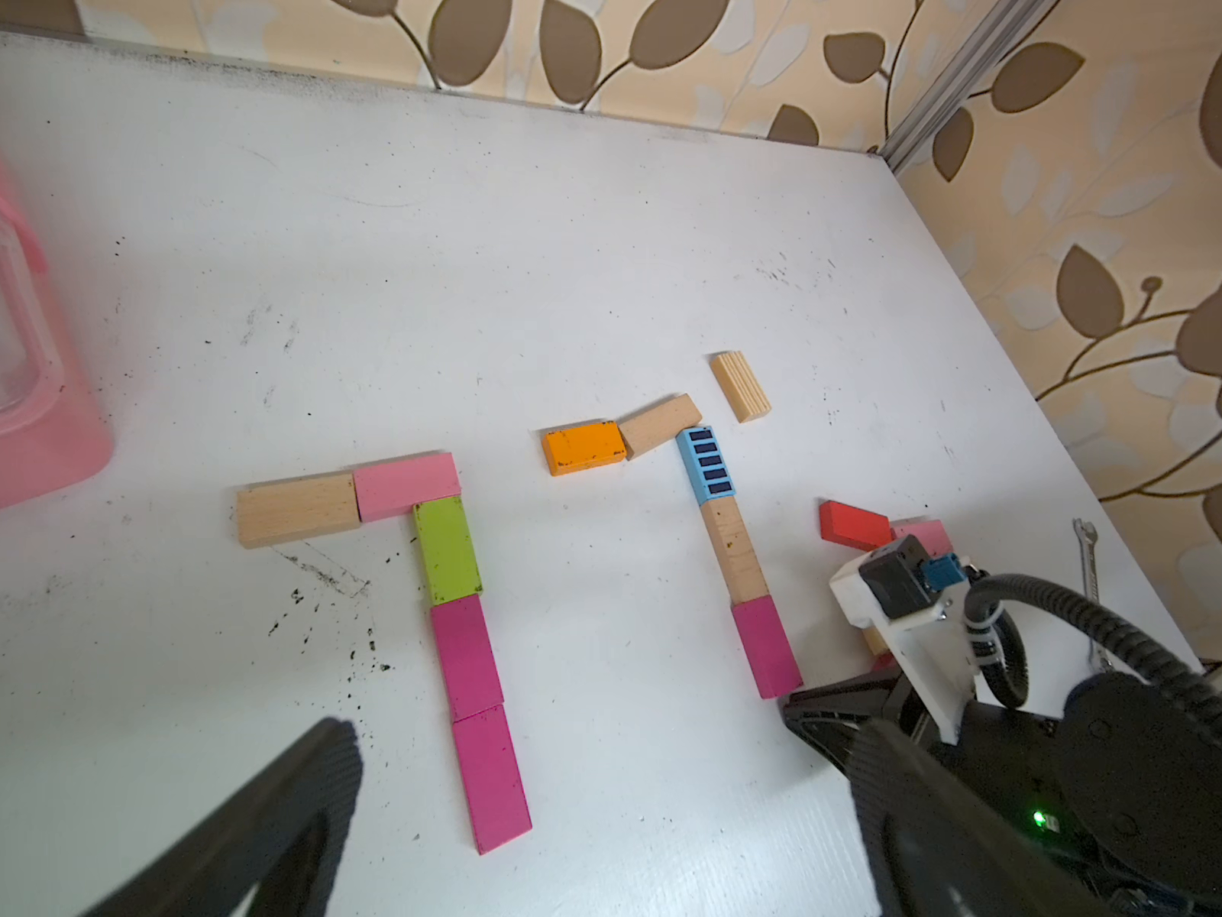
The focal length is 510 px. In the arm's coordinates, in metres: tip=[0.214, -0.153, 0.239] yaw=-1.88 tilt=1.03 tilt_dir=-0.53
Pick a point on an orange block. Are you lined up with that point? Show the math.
Orange block: at (583, 448)
Going straight down, the gripper lands at: (469, 763)
Error right in the image ≈ 0.054 m
Error up in the image ≈ 0.186 m
Image right, in the arm's axes = (cos(yaw), sin(yaw)) = (cos(-1.88), sin(-1.88)) = (-0.304, -0.953)
Image up, in the arm's axes = (-sin(yaw), cos(yaw)) = (0.953, -0.304)
Move = error right · image right + error up · image up = 0.054 · (-0.304, -0.953) + 0.186 · (0.953, -0.304) = (0.161, -0.108) m
Goal = tip + move = (0.214, -0.153) + (0.161, -0.108) = (0.375, -0.261) m
Distance to move = √(0.161² + (-0.108)²) = 0.194 m
Lined up (within 0.02 m)? 0.194 ≥ 0.02, so no
